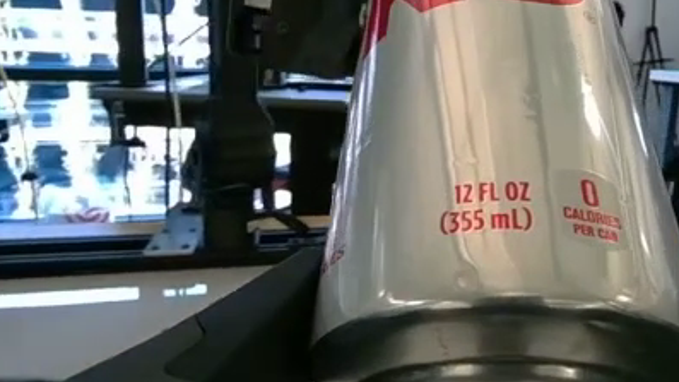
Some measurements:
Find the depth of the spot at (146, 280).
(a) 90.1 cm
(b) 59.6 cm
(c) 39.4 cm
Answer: (b)
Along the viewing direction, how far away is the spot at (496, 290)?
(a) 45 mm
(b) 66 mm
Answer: (b)
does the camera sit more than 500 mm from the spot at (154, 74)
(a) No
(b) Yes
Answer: (b)
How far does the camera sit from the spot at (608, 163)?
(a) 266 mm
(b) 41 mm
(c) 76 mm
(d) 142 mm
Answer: (c)
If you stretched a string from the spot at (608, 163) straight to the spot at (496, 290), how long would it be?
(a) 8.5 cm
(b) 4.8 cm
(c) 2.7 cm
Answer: (c)
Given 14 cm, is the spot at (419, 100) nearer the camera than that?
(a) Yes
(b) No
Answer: (a)
